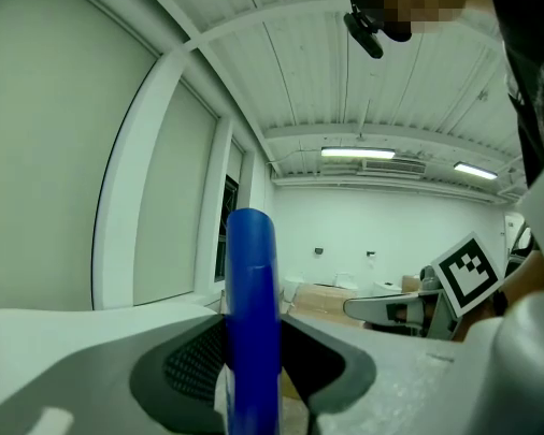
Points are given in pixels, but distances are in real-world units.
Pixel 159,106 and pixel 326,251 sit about 3.39 m from each other.
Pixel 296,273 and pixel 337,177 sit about 2.09 m from each other.
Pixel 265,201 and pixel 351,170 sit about 1.82 m from each other.
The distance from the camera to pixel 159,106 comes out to 0.89 m.
